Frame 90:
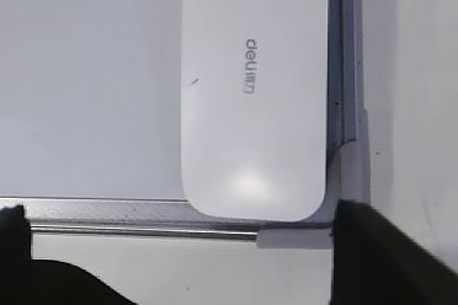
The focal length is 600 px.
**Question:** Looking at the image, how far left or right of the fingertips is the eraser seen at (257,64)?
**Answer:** 4.0 cm to the right

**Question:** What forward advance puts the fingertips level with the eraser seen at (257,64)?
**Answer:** 16.4 cm

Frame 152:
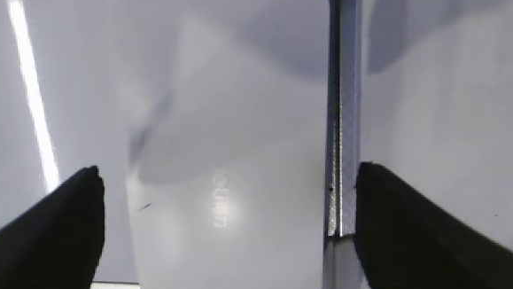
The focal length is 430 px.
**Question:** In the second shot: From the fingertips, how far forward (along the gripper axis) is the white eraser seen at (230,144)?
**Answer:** 3.8 cm

